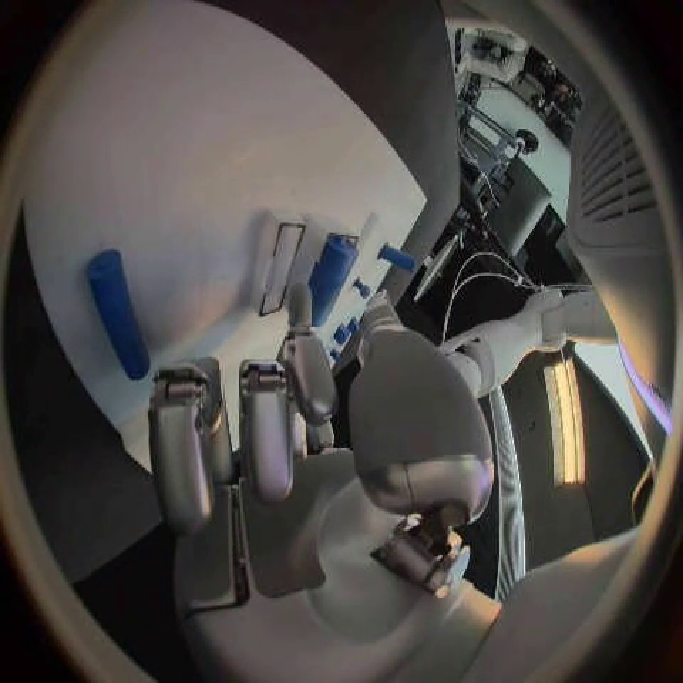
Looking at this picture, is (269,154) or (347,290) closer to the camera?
(269,154)

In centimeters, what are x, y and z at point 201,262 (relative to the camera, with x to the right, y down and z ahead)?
(-6.9, -3.1, 7.9)

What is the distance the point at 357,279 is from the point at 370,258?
27 millimetres

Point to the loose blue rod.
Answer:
[118,310]

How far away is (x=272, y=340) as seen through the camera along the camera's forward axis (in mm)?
178

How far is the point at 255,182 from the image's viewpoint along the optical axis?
0.251 ft

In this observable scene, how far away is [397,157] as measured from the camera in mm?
144

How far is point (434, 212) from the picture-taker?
14.02 inches

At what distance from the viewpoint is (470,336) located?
0.332 meters

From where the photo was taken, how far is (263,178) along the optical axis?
0.078 m

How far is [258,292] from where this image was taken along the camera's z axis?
0.118 meters

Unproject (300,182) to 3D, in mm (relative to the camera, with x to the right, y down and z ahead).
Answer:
(-22, -73, 96)

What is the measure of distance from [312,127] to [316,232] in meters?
0.051

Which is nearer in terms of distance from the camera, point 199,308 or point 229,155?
point 229,155

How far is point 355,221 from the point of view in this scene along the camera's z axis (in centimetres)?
16.1

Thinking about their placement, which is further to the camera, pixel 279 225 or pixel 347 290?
pixel 347 290

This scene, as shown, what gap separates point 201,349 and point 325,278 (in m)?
0.095
